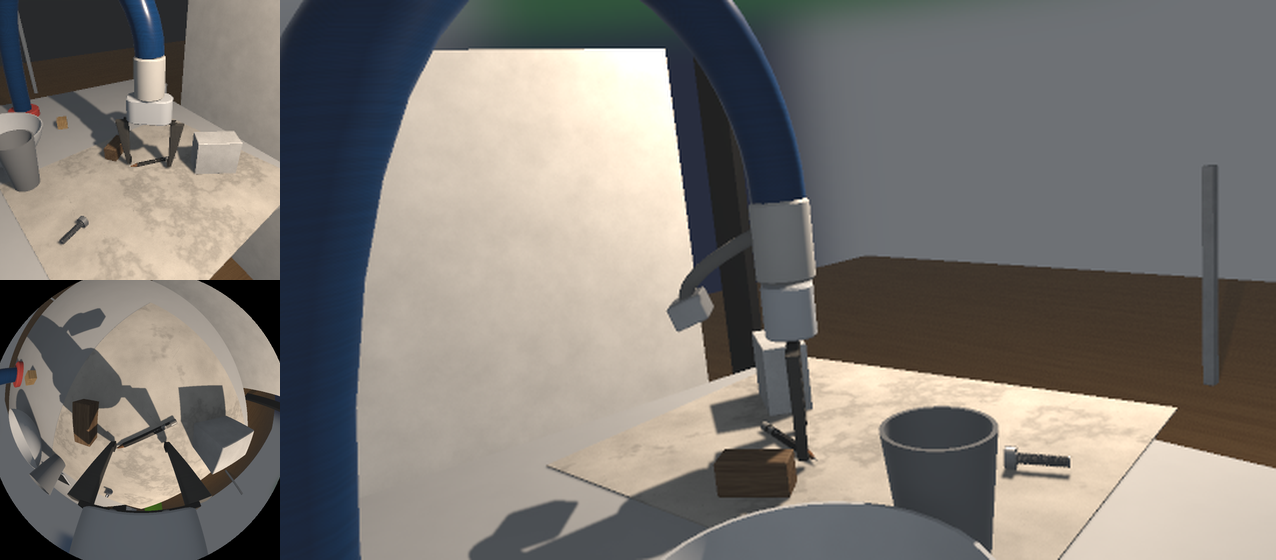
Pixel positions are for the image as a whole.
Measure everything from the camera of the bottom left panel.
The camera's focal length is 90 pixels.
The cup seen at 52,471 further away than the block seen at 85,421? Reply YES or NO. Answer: YES
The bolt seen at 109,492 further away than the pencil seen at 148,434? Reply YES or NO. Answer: YES
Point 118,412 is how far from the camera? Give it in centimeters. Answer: 13.6
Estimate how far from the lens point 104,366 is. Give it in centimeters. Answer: 11.3
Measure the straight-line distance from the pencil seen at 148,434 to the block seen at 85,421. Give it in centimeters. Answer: 9.1
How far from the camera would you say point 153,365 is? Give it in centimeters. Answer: 11.3
